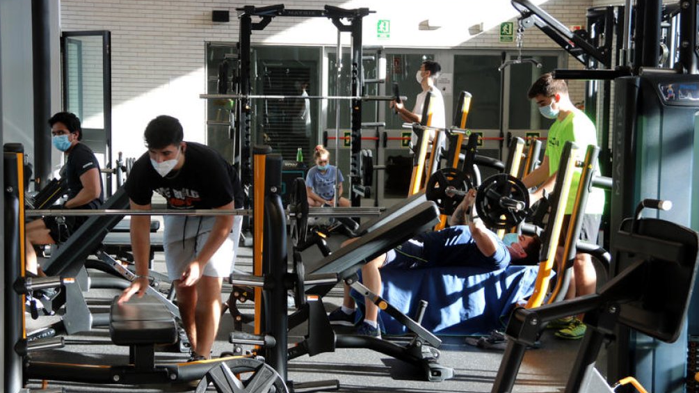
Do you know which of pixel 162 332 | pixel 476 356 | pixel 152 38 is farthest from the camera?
pixel 152 38

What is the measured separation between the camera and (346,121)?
11.1m

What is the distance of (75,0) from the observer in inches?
414

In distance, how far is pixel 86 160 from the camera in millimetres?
5258

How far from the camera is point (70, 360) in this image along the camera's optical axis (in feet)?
14.3

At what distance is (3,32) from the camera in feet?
32.7

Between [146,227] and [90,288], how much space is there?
8.48 ft

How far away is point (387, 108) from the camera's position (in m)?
11.0

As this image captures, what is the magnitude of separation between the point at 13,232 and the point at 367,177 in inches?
206

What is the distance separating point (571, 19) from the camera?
11.1 m

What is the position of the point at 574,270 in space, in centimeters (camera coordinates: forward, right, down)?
(475, 119, 39)

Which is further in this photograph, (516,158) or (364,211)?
(516,158)

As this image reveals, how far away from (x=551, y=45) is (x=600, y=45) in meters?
3.97

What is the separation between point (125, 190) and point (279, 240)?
123 cm

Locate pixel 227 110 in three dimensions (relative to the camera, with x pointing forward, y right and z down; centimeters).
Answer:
(1057, -145, -103)

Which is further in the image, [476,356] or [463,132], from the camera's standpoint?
[463,132]

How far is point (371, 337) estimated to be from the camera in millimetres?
4075

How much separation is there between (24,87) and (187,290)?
25.2 feet

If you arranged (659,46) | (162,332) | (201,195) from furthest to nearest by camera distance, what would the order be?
(201,195) → (162,332) → (659,46)

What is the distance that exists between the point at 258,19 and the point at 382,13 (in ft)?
5.14

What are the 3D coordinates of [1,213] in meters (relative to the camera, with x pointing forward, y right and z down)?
(2.91, -1.15, 0.06)

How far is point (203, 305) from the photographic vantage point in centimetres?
387

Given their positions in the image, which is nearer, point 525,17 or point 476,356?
point 476,356
